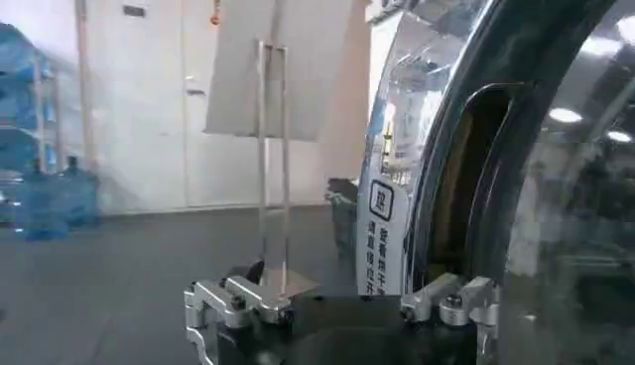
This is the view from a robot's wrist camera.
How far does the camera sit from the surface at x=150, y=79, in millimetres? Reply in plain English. Seen from the camera, the surface at x=150, y=79 lies at a depth of 2692mm.
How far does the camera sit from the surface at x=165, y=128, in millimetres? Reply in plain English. Seen from the camera, the surface at x=165, y=128 lies at a depth of 2804mm.
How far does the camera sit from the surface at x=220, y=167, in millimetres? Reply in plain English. Seen from the camera, the surface at x=220, y=167 lies at a depth of 3040mm.
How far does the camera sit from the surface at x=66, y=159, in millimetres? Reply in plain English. Seen from the camera, the surface at x=66, y=159 lies at a depth of 2553mm.
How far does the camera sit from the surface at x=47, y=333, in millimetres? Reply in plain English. Seen from the camera, the surface at x=47, y=333 lies at a depth of 1087mm.
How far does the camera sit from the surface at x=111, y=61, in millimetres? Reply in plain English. Seen from the camera, the surface at x=111, y=61 lies at a depth of 2562mm.
